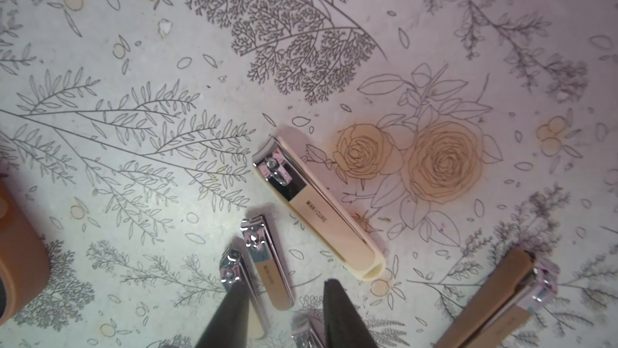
**tool tip to the brown case located at x=7, y=240, distance please
A rough figure will do. Tell me briefly.**
About 14 cm.

